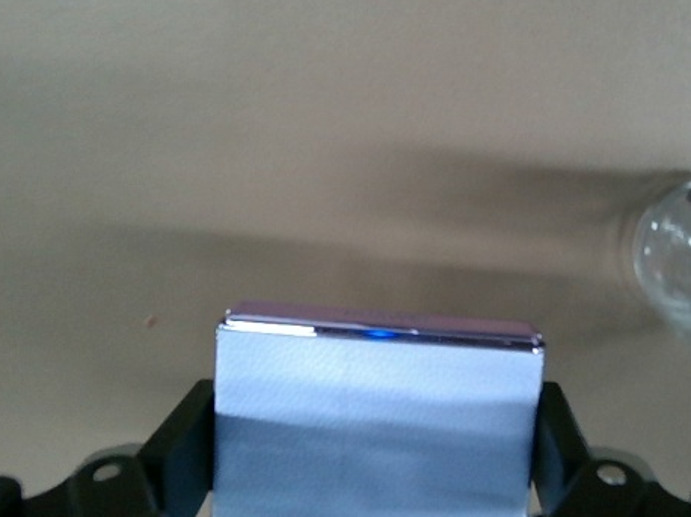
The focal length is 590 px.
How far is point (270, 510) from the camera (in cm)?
13.9
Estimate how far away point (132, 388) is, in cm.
24.5
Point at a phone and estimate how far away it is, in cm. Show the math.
Position in the image: (376, 430)
Edge pixels: (215, 425), (532, 433)
Size in pixels = sqrt((532 - 215)^2 + (433 - 425)^2) = 317 px
Actual size ≈ 7.4 cm
Distance from the camera = focal length * actual size / size in pixels = 590 * 7.4 / 317 = 13.8 cm
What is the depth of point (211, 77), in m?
0.215
